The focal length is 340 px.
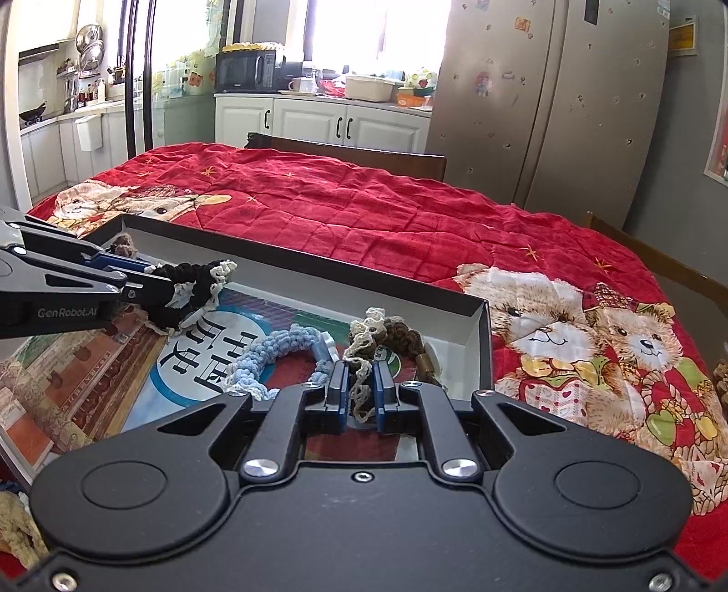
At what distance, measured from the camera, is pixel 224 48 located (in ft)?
5.166

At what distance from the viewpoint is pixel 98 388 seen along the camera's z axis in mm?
148

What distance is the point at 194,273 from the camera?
196mm

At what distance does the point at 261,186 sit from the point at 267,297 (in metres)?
0.257

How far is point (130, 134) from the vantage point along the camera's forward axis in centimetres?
137.6

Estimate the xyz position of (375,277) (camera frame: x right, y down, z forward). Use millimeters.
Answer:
(9, -7, 222)

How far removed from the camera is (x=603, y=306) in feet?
0.938

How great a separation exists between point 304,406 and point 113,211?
0.424 m

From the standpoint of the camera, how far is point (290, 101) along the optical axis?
1.624 metres

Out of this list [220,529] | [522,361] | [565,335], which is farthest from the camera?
[565,335]

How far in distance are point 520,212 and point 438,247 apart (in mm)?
218

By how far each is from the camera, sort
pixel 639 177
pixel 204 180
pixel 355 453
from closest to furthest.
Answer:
pixel 355 453
pixel 204 180
pixel 639 177

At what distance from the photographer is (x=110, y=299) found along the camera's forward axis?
0.399ft

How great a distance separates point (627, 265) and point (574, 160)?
0.913m

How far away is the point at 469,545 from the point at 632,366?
28.5 centimetres

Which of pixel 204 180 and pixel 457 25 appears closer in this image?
pixel 204 180

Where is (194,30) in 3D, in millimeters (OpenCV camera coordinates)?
(-1035, -1588, 1451)

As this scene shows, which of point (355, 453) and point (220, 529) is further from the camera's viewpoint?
point (355, 453)

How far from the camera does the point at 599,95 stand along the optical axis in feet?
2.877

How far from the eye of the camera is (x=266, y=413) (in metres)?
0.082

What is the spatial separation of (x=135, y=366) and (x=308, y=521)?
17.9 cm

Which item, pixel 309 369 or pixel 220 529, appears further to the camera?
pixel 309 369

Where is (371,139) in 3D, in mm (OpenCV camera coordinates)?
(47, -748, 1611)
